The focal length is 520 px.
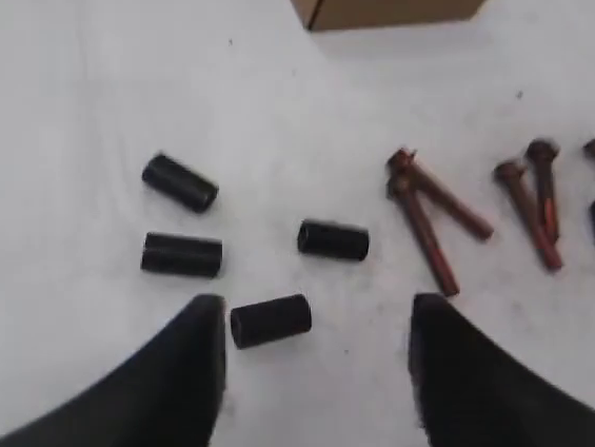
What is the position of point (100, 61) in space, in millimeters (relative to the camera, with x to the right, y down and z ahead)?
(-107, -88, 283)

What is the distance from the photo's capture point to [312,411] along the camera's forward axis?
0.234 metres

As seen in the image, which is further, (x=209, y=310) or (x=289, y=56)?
(x=289, y=56)

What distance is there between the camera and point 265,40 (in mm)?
327

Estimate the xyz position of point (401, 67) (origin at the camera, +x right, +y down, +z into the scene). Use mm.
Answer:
(72, -107, 352)

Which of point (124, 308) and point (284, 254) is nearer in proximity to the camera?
point (124, 308)

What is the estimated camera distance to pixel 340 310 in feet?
0.845

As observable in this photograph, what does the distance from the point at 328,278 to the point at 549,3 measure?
352mm

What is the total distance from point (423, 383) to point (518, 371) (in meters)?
0.028

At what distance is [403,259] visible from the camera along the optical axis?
0.281 m

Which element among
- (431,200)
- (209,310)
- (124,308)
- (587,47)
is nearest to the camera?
(209,310)

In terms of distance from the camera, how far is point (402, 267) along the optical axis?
278 mm

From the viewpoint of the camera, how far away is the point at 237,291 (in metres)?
0.247

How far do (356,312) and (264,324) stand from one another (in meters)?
0.054

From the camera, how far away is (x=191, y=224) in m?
0.255

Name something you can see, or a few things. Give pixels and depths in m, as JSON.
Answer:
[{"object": "outermost sleeve", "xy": [271, 319], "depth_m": 0.229}]

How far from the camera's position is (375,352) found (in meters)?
0.253

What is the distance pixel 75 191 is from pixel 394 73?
21.5cm
